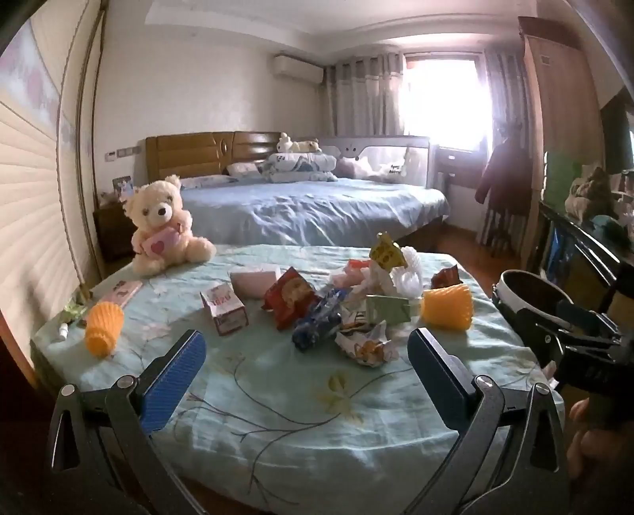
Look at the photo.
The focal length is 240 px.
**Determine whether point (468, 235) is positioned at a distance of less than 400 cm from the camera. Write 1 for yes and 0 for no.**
1

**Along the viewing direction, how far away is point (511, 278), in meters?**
0.398 m

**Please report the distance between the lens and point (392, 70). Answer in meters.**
2.212 m

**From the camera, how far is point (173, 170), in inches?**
82.9 in

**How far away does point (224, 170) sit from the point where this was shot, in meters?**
2.504 m

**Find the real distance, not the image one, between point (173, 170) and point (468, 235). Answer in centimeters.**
326.2 cm

